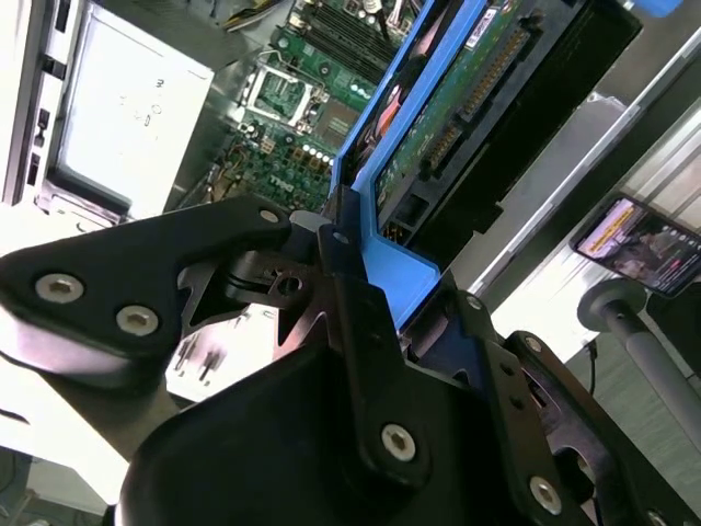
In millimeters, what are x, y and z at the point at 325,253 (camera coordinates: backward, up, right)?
(-107, 2, -6)

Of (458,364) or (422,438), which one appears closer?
(422,438)

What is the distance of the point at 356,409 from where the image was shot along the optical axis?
0.066 metres

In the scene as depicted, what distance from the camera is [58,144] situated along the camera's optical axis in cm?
29.4

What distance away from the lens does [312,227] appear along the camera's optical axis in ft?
0.401

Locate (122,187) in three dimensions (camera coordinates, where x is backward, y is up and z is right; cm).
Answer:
(-31.3, 5.3, -16.5)

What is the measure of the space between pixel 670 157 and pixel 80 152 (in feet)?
1.780

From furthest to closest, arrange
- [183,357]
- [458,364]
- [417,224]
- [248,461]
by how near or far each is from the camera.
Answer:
[183,357] > [417,224] > [458,364] > [248,461]

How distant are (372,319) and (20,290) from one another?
59 mm

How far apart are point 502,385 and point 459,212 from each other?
57mm

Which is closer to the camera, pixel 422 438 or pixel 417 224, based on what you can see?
pixel 422 438

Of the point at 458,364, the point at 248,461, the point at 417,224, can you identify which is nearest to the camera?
the point at 248,461

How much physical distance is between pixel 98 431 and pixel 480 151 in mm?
108

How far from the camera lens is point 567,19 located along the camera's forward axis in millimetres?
103

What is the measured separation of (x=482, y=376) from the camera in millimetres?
91

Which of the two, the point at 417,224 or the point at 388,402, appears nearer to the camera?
the point at 388,402

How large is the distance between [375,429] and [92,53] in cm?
30.0

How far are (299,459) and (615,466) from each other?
0.068 m

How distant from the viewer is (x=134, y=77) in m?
0.272

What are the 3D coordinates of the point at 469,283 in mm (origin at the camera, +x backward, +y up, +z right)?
(-344, -18, 95)

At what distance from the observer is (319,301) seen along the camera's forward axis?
96mm

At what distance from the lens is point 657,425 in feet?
6.174

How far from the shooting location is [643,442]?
76.51 inches
